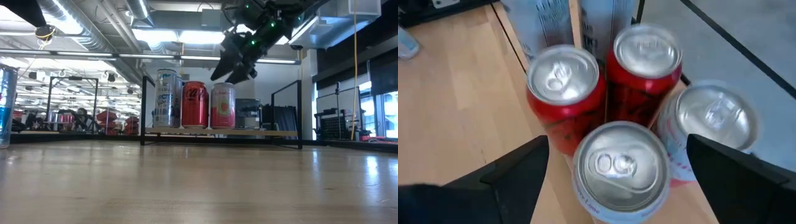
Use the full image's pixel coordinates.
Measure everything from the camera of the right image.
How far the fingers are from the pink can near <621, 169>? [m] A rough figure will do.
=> about 0.02 m
